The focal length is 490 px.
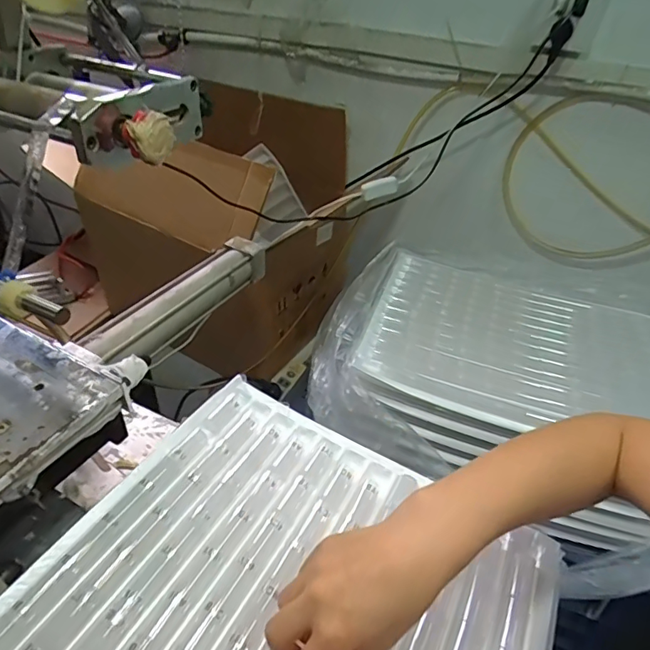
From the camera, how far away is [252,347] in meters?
1.018

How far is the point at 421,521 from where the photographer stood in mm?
301

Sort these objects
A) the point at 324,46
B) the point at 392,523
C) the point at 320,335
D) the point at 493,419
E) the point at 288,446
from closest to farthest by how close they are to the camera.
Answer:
the point at 392,523 → the point at 288,446 → the point at 493,419 → the point at 320,335 → the point at 324,46

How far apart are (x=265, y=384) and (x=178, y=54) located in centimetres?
74.1

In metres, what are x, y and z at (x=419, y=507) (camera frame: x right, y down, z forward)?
(0.059, 0.115, 0.307)

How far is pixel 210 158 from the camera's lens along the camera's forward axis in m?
0.822

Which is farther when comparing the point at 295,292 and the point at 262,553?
the point at 295,292

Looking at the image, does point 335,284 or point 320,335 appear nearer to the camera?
point 320,335

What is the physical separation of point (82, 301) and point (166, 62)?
2.068 feet

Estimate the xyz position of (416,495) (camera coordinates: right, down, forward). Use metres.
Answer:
(0.059, 0.109, 0.313)

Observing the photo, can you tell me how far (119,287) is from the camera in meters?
1.116

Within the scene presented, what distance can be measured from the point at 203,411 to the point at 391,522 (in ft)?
0.777

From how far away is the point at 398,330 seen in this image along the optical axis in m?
0.705

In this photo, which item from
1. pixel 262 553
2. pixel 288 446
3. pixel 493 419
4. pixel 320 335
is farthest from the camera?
pixel 320 335

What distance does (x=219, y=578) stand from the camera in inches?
14.02

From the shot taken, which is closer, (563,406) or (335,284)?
(563,406)

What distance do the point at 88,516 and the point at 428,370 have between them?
42.9cm

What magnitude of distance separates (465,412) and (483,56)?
24.63 inches

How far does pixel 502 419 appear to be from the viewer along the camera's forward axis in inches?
23.94

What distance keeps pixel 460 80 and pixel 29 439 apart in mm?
876

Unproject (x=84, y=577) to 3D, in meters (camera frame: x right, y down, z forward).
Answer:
(-0.172, 0.181, 0.348)

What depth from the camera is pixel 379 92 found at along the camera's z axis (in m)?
0.990

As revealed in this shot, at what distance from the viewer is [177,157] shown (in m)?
0.826
